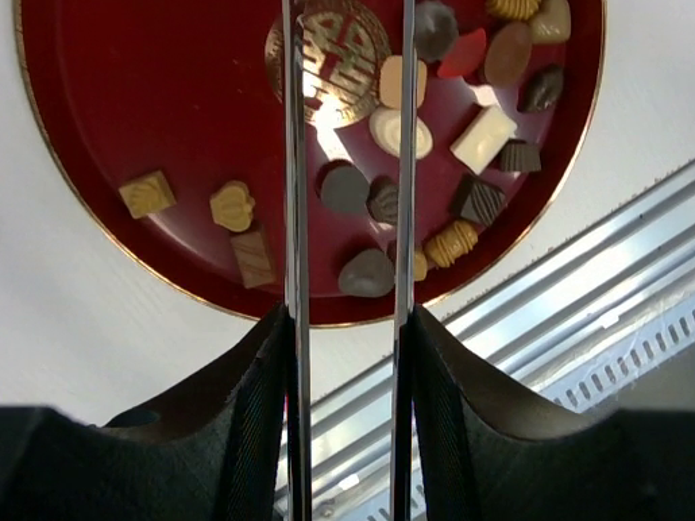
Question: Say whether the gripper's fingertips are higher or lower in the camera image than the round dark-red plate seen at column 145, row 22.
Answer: lower

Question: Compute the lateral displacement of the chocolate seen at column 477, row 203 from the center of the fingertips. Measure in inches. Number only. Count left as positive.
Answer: -2.9

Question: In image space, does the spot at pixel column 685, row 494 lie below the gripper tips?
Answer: yes

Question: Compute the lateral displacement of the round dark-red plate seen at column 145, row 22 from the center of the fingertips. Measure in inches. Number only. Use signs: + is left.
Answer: 4.2

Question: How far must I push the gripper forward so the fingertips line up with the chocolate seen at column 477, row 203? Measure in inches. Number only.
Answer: 5.6

